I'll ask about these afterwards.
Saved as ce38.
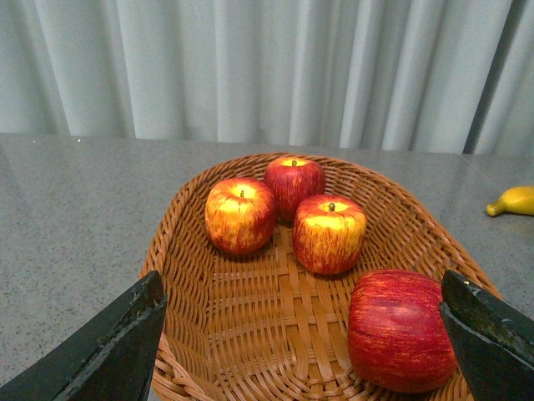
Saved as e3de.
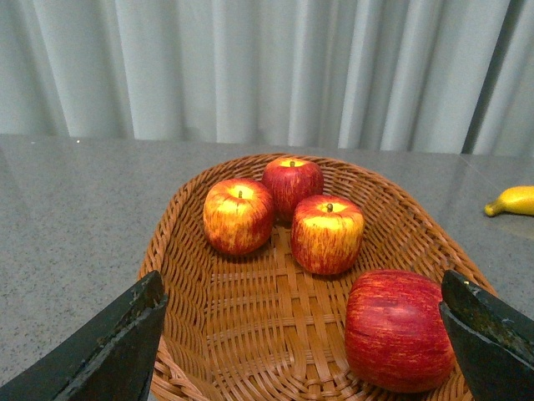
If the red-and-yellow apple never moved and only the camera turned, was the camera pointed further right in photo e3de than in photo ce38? No.
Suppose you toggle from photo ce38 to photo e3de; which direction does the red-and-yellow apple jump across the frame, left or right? Right.
